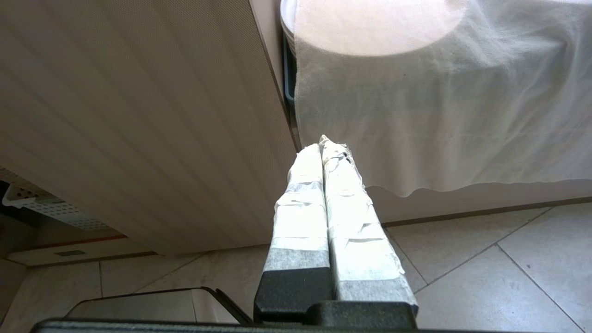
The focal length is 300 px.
quick check: pixel (17, 109) or pixel (459, 206) closer to cam?
=> pixel (17, 109)
Need depth of pixel (7, 128) from the camera. Measure in cm.
=> 34.7 cm
Find the distance between pixel (132, 219) and the camera. Measure in cm.
=> 57.1 cm
Give me the depth of pixel (316, 58). Measure in cm.
=> 35.1 cm
Can you tell if pixel (273, 144) is closer to the camera than pixel (473, 218)? Reply YES or NO.
=> YES
